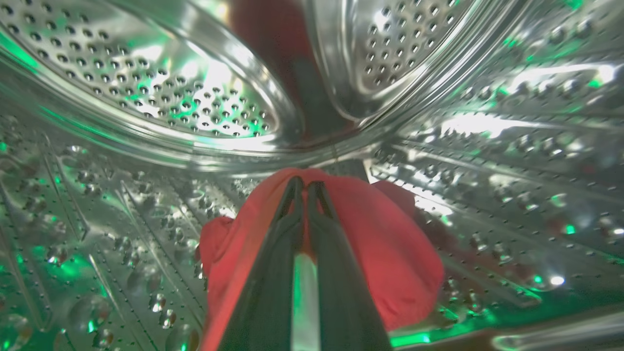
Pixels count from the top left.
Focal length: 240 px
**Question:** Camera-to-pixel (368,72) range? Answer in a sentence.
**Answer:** I'd say 28.8 cm.

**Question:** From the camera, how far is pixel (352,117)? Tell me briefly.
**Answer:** Around 33.0 cm.

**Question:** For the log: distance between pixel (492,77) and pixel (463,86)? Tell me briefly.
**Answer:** Around 2.8 cm, point to point.

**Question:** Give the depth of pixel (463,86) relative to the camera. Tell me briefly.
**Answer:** 27.3 cm from the camera.

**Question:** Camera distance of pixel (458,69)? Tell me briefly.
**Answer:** Close to 27.5 cm.

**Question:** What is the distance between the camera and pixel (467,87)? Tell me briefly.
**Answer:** Close to 27.1 cm.

